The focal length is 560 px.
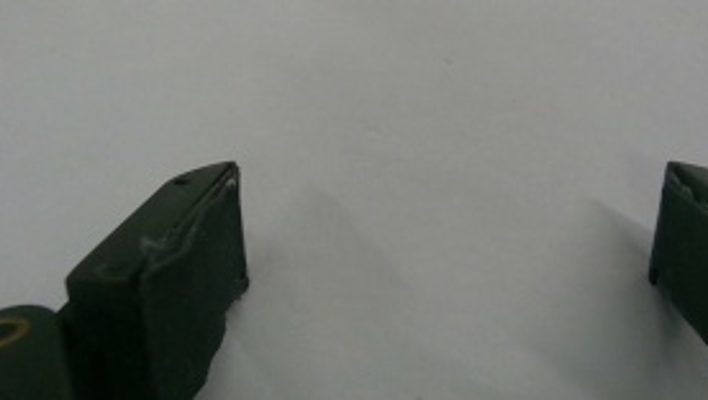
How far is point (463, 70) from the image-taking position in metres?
0.124

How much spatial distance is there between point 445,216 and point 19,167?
89 millimetres

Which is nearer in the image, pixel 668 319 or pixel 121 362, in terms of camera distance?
pixel 121 362

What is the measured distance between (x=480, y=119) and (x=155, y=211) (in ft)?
0.231

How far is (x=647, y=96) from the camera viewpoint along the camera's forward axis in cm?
11.8

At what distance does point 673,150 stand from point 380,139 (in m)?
0.062

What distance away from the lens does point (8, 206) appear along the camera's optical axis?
11.8cm

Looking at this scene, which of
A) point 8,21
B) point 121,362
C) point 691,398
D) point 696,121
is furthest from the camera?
point 8,21

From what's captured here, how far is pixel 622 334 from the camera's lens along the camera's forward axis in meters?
0.097

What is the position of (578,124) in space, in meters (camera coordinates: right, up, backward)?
(0.049, 0.016, -0.116)

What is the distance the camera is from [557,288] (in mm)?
102

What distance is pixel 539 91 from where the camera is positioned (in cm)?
12.0

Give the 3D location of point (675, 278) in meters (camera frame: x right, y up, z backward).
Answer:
(0.048, -0.012, -0.081)

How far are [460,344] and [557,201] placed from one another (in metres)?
0.035

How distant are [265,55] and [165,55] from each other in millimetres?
23

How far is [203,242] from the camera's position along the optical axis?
0.077 metres

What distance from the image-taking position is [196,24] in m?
0.135

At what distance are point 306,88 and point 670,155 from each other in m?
0.080

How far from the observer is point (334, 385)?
0.098m

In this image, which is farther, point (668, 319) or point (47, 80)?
point (47, 80)

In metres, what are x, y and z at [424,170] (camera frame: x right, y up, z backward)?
(0.015, 0.006, -0.114)

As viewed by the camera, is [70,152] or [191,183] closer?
[191,183]

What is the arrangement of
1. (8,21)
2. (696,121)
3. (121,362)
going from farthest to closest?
(8,21)
(696,121)
(121,362)
